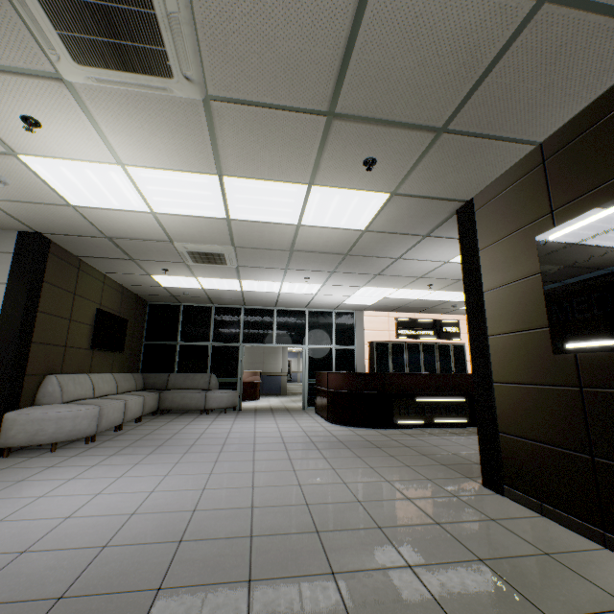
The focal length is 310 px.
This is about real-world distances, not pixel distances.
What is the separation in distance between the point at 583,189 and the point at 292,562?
11.5ft

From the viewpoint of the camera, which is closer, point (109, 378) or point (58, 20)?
point (58, 20)

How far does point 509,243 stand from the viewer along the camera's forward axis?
10.4 ft

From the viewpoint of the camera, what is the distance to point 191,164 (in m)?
3.18

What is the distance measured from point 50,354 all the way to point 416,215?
631 cm

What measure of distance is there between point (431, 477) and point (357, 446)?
1603 millimetres

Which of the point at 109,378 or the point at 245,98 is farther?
the point at 109,378

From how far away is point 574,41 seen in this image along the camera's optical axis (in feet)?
6.45

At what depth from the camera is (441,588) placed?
1.75 metres

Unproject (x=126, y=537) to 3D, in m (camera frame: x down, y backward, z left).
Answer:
(1.69, -2.24, 1.32)

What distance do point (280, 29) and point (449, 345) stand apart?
1031 cm

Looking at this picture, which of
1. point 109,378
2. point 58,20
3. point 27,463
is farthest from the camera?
point 109,378

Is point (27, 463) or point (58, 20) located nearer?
point (58, 20)

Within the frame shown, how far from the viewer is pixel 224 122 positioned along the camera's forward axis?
2637 mm

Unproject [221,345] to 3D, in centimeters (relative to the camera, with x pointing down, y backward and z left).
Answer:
(124, -978, 274)

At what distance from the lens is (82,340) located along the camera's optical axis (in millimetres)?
6191

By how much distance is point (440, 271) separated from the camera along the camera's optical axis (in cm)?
643

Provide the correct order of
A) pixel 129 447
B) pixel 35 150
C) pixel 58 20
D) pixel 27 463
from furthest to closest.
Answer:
pixel 129 447 → pixel 27 463 → pixel 35 150 → pixel 58 20

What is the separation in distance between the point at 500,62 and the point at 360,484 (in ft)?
12.8

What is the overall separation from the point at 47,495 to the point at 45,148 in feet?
11.0

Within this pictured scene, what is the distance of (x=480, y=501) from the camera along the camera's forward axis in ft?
9.70

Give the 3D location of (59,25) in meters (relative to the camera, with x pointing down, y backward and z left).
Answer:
(-1.70, -1.86, 1.50)

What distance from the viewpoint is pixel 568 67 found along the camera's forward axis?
213 cm
